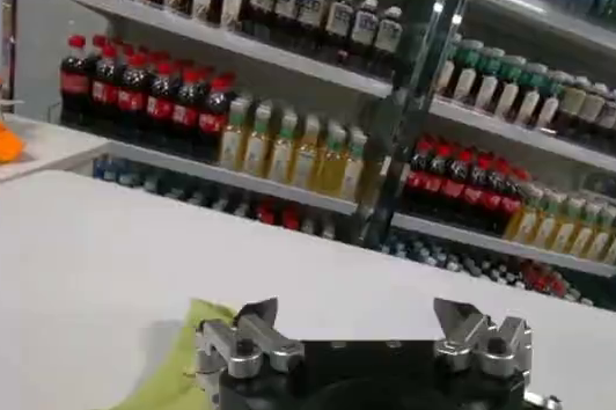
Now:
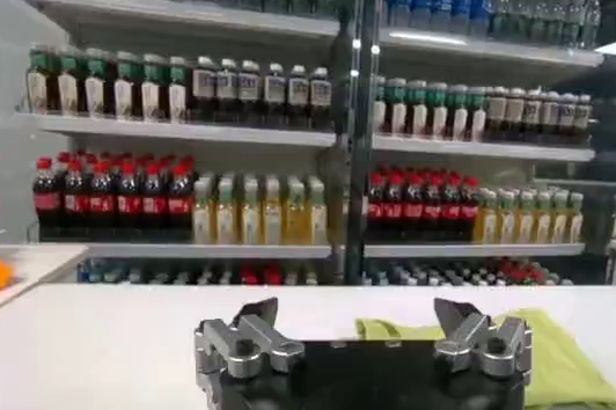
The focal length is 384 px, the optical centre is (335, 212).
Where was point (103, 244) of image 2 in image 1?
[124, 144]
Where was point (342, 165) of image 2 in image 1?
[392, 121]
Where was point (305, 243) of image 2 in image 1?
[331, 194]
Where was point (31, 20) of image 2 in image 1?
out of view
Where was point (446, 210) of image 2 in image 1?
[486, 197]
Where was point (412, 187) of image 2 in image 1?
[458, 163]
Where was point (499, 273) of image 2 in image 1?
[519, 275]
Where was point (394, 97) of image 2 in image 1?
[465, 61]
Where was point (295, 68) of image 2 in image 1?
[367, 1]
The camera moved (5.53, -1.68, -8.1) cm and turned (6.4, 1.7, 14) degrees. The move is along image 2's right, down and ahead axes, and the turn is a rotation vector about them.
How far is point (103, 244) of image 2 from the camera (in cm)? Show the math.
Same point in image 1: (124, 144)
Lens distortion: small
With the camera's turn undone = (124, 144) rotated by (-6.4, -1.7, -14) degrees = (105, 241)
Disparity in y = 241 - 244 = -3 px, too small to triangulate
Depth ≈ 107.8 cm
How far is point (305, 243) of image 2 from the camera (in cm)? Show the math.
Same point in image 1: (331, 194)
Lens distortion: small
With the camera's turn undone = (331, 194) rotated by (-6.4, -1.7, -14) degrees = (321, 239)
Disparity in x = 321 - 305 = 16 px
Pixels from centre = 321 - 335 = -14 px
Depth = (focal length × move right - pixels from centre × move ahead) / disparity = (384 × 5.53 - (-14) × (-8.1)) / 16 = (2123.52 - 113.4) / 16 = 2010.12 / 16 = 125.6 cm
